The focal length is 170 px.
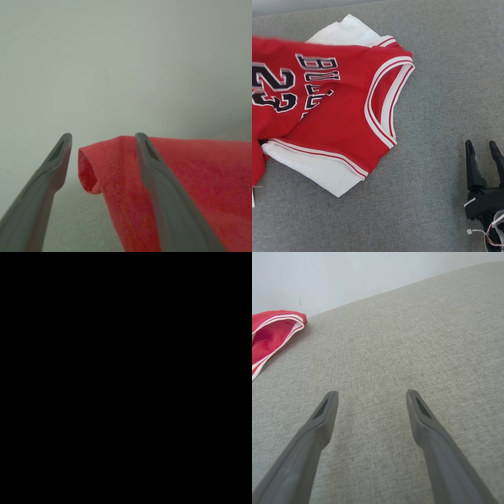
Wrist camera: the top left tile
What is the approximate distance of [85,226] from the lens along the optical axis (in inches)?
9.35

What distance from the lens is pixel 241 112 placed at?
1.545ft

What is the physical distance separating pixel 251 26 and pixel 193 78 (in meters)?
0.14

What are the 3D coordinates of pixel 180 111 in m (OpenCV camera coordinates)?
(0.131, -0.035, 0.432)

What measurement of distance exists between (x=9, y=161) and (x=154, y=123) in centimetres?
38.7

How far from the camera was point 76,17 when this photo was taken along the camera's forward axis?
29.1cm

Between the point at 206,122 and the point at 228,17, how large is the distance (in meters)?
0.23

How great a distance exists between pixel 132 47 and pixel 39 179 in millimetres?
323

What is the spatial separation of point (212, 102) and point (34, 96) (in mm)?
415

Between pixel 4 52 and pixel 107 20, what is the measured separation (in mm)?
200

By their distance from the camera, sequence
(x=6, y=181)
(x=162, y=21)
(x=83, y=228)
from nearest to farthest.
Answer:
(x=83, y=228) < (x=162, y=21) < (x=6, y=181)

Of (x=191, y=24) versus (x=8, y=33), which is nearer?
(x=8, y=33)

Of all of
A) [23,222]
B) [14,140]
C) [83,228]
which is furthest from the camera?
[14,140]

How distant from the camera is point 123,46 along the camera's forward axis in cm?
33.1

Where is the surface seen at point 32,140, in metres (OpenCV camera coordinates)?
(-0.228, 0.036, 0.384)

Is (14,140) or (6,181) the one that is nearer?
(14,140)

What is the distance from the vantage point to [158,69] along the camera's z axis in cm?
36.9

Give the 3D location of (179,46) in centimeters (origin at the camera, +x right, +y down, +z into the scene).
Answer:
(10.5, -15.8, 35.4)

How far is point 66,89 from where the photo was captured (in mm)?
346

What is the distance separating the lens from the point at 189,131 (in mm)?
469

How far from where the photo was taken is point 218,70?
39.7cm

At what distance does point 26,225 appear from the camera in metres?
0.05

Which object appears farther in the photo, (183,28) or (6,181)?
(6,181)
